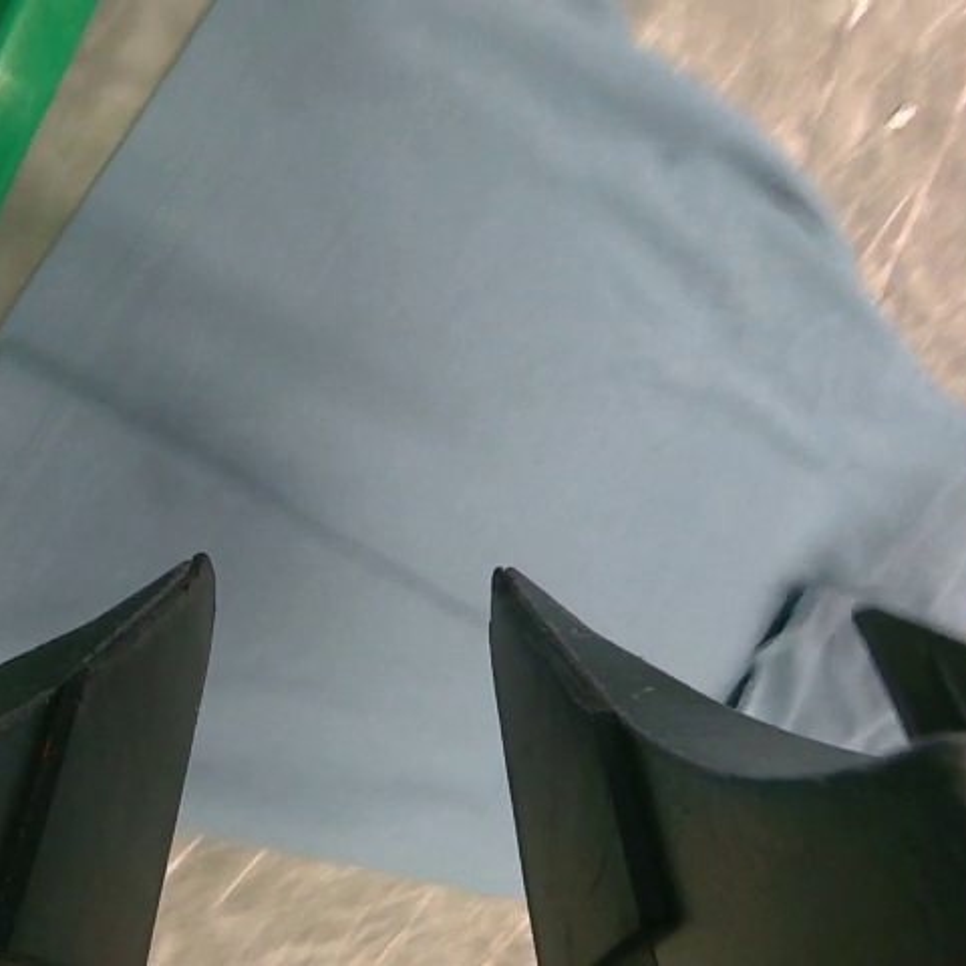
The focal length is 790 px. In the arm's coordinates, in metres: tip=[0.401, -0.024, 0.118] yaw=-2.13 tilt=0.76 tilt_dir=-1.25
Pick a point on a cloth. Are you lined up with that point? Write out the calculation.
Cloth: pixel (431, 292)
Going straight down, the gripper lands at: (180, 449)
Error right in the image ≈ 0.087 m
Error up in the image ≈ 0.042 m
Image right, in the arm's axes = (cos(yaw), sin(yaw)) = (cos(-2.13), sin(-2.13)) = (-0.531, -0.848)
Image up, in the arm's axes = (-sin(yaw), cos(yaw)) = (0.848, -0.531)
Move = error right × image right + error up × image up = 0.087 × (-0.531, -0.848) + 0.042 × (0.848, -0.531) = (-0.011, -0.096) m
New position = tip + move = (0.401, -0.024) + (-0.011, -0.096) = (0.390, -0.120) m
Length of the move = √((-0.011)² + (-0.096)²) = 0.097 m
Lined up (within 0.02 m)? 0.097 ≥ 0.02, so no
